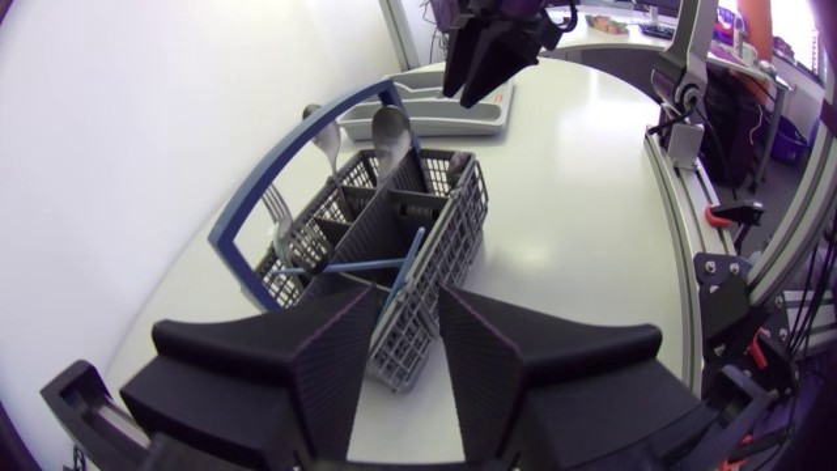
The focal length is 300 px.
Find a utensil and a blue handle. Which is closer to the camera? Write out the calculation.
Utensil: at (390, 122), depth ≈ 26.4 cm
Blue handle: at (251, 190), depth ≈ 16.9 cm
Comparison: 16.9 < 26.4
Closer: blue handle
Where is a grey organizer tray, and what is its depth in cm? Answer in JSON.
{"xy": [480, 122], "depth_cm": 48.6}
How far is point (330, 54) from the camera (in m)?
0.93
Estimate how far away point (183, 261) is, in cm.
51.8
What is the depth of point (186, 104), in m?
0.52
